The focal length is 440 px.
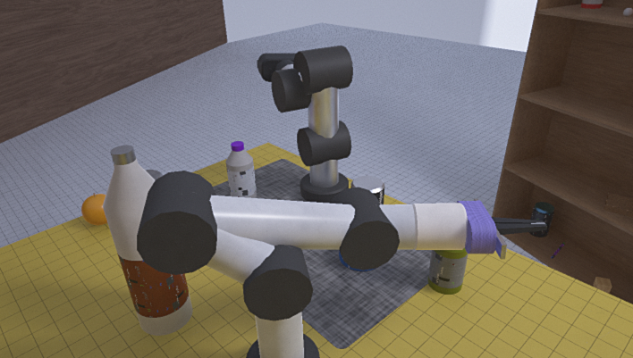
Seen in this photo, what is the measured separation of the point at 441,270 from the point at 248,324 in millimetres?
335

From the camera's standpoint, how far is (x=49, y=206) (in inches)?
91.65

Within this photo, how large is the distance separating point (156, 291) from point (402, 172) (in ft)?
6.750

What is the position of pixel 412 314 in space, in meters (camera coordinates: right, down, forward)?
(0.158, 0.225, 0.731)

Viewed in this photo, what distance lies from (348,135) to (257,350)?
1.708ft

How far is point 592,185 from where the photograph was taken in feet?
5.773

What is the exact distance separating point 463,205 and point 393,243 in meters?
0.114

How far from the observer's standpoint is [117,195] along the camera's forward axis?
586mm

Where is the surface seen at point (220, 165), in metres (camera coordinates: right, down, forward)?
(-0.269, -0.037, 1.222)

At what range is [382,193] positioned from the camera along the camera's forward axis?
0.859 metres

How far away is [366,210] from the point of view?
583 mm

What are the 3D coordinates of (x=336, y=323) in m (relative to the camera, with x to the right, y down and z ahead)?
(0.033, 0.236, 0.715)

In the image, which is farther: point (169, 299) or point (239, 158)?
point (239, 158)

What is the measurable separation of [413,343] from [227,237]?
1.213 feet

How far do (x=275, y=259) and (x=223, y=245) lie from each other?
64mm

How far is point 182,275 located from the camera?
69.4 centimetres

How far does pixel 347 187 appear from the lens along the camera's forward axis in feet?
3.417

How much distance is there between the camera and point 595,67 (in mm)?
1700

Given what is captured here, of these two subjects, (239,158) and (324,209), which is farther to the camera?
(239,158)

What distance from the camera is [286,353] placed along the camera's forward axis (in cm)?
57.4

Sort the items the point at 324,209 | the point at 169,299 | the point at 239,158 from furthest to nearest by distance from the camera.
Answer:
the point at 239,158, the point at 169,299, the point at 324,209

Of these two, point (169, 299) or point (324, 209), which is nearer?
point (324, 209)

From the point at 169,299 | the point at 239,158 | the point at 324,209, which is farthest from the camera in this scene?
the point at 239,158
